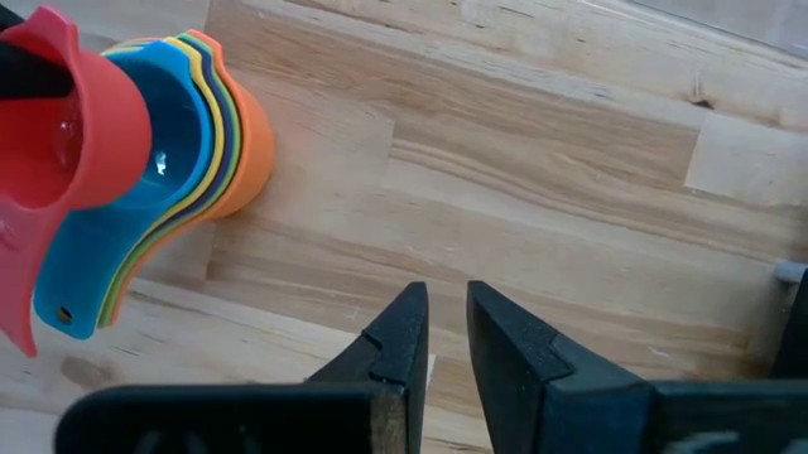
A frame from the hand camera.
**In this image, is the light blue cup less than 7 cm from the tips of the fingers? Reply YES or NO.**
NO

